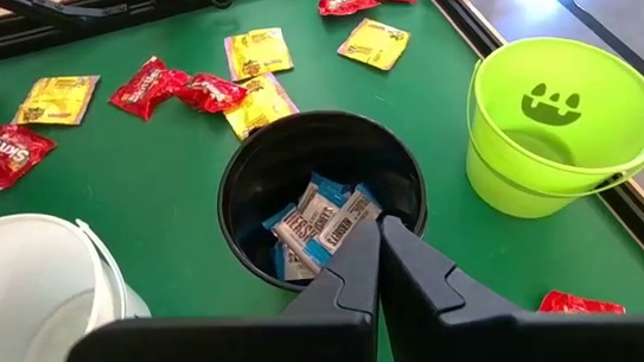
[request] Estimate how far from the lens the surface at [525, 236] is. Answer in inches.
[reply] approximately 14.3 inches
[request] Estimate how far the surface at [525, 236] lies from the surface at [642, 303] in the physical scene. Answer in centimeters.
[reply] approximately 10.8 centimeters
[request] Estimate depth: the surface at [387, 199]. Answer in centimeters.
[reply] approximately 33.8 centimeters
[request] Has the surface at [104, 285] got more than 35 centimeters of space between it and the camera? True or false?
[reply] false
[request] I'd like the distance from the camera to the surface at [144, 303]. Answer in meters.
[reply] approximately 0.358 meters
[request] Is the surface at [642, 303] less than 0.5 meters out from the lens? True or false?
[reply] true
